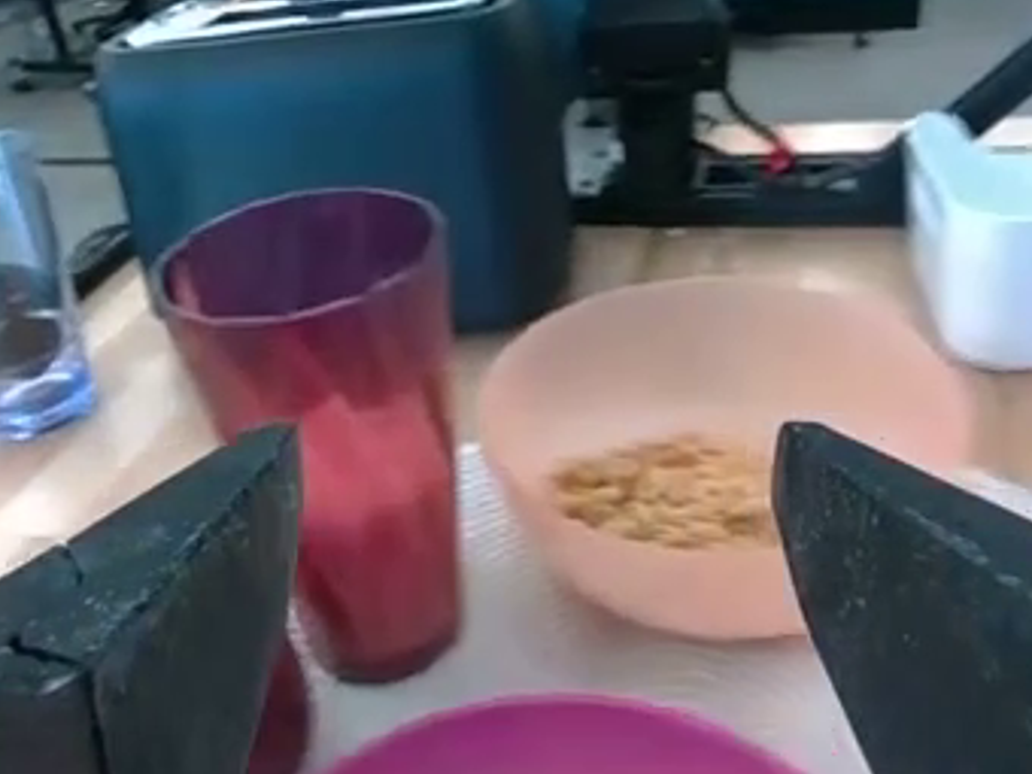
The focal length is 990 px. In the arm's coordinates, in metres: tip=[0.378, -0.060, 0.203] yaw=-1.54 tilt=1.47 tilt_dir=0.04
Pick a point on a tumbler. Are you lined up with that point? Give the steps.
Tumbler: pixel (305, 283)
Where the gripper would land if it went straight down: below the image
Gap right in the image ≈ -0.071 m
Gap up in the image ≈ 0.221 m
Image right, in the arm's axes = (cos(yaw), sin(yaw)) = (cos(-1.54), sin(-1.54)) = (0.031, -1.000)
Image up, in the arm's axes = (-sin(yaw), cos(yaw)) = (1.000, 0.031)
Move = gap right × image right + gap up × image up = -0.071 × (0.031, -1.000) + 0.221 × (1.000, 0.031) = (0.219, 0.078) m
New position = tip + move = (0.378, -0.060) + (0.219, 0.078) = (0.597, 0.018) m
Length of the move = √(0.219² + 0.078²) = 0.232 m
Lined up (within 0.02 m)? 0.232 ≥ 0.02, so no
